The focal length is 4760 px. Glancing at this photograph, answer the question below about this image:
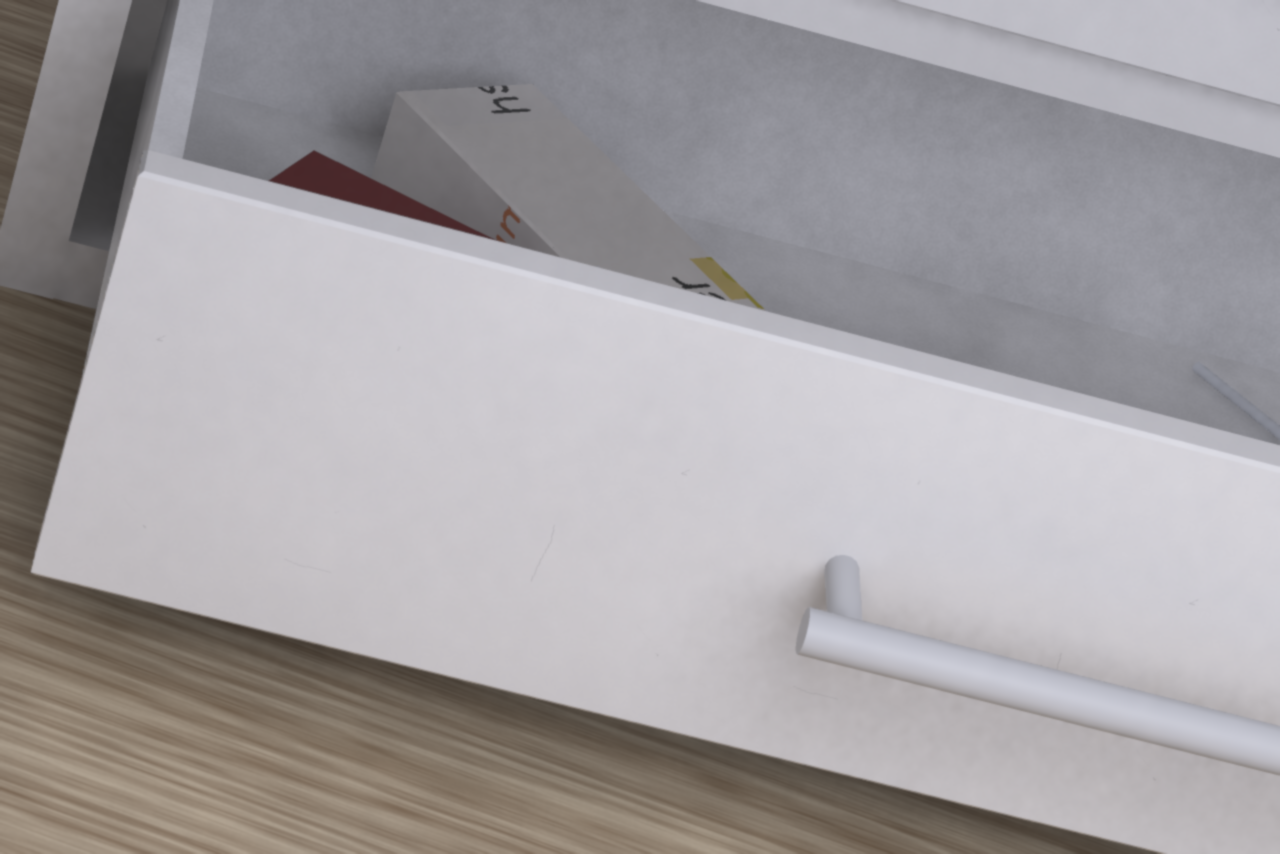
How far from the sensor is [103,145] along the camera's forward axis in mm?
1272

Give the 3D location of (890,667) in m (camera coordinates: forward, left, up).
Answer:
(1.057, -0.056, -0.053)

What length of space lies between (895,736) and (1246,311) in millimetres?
279

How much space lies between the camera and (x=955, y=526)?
42.51 inches

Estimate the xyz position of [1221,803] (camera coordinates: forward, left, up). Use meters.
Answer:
(1.118, -0.137, -0.088)

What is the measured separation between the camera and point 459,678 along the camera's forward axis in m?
1.102

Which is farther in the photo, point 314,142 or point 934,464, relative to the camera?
point 314,142

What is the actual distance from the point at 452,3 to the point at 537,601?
0.848 ft

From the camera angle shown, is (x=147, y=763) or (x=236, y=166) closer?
(x=147, y=763)

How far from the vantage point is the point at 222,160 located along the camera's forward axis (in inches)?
50.31

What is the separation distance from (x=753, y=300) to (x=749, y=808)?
152mm

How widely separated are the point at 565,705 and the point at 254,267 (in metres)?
0.134

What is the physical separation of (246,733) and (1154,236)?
14.00 inches

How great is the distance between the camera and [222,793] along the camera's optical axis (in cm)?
107.1

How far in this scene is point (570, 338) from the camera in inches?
41.56

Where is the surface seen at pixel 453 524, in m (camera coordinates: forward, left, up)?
(1.081, 0.042, -0.022)

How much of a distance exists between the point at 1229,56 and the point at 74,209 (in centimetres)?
29.6

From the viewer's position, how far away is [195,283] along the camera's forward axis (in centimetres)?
104.9

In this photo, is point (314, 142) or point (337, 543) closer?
point (337, 543)

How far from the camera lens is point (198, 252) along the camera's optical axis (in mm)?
1045

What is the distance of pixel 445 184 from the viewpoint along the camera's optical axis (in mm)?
1245
